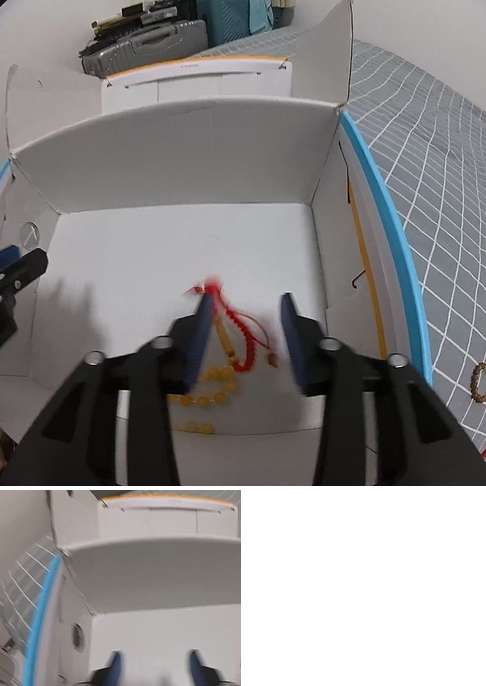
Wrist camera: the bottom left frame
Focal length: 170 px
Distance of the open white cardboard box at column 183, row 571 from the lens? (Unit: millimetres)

186 millimetres

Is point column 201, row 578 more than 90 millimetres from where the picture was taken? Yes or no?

Yes

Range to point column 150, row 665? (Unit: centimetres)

19.2 centimetres

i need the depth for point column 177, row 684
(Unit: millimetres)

169 millimetres

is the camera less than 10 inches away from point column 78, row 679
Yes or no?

Yes

